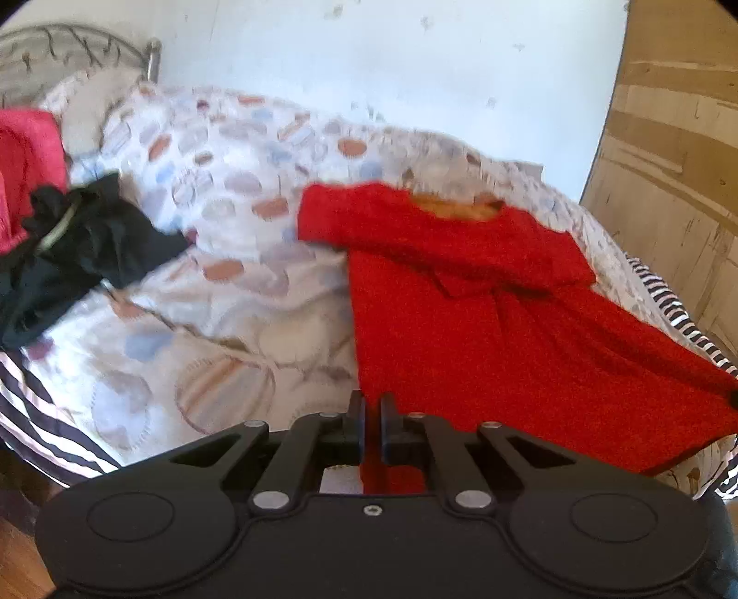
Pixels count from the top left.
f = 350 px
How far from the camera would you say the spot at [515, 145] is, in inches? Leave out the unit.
53.9

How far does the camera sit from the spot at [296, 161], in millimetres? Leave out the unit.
603

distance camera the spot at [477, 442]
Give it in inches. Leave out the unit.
3.6

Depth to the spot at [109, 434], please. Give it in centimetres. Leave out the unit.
20.4

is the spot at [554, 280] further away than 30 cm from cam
Yep

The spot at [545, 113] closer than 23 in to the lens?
Nope

